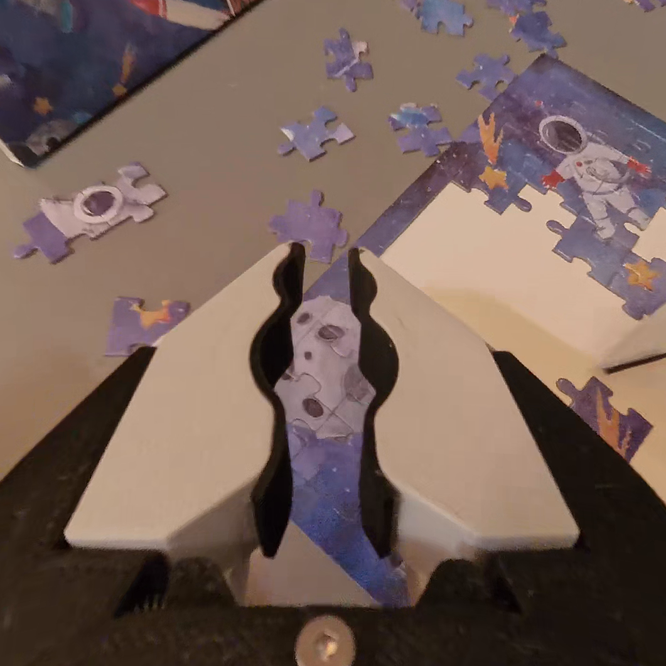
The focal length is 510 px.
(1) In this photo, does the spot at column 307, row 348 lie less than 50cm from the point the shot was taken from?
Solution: yes
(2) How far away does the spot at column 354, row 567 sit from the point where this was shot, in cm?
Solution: ~19.4cm
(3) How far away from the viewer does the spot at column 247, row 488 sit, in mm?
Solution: ~71mm
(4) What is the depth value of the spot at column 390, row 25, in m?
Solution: ~0.304m
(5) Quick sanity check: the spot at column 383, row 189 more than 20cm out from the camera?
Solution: yes
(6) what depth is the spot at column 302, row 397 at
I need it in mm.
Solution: ~215mm
